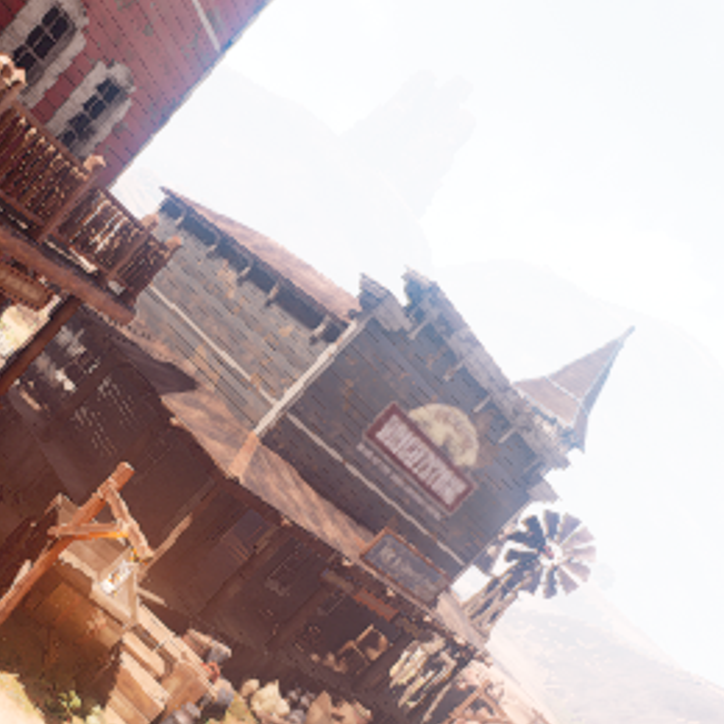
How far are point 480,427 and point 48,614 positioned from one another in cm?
1333

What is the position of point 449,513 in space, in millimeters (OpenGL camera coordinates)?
(2059, -3958, -23799)

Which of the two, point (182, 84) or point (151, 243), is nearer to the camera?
point (151, 243)

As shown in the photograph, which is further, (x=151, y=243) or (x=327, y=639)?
(x=327, y=639)

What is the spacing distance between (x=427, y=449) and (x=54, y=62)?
42.2 feet

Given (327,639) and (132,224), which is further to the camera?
(327,639)

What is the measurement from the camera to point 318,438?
19173mm

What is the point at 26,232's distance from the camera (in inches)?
354

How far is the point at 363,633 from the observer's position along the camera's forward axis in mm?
23463

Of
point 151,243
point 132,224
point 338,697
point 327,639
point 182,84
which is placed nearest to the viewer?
point 132,224

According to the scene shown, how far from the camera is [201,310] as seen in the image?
2054 centimetres

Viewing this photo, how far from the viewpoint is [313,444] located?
62.9 ft

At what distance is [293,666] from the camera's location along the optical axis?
63.6 ft

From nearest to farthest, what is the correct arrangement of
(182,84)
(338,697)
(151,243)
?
(151,243) → (182,84) → (338,697)

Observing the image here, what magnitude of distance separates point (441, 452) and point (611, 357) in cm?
3137

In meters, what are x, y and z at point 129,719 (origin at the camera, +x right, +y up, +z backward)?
(-3.55, -5.50, -12.98)

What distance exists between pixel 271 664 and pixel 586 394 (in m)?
34.5

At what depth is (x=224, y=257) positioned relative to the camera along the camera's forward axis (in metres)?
21.1

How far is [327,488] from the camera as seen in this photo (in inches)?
796

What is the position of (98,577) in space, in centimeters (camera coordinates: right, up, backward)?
(-442, -364, -1426)

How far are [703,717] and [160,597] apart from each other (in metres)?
77.1

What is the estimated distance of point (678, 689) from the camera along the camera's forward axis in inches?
3378

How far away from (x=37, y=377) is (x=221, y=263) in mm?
5950
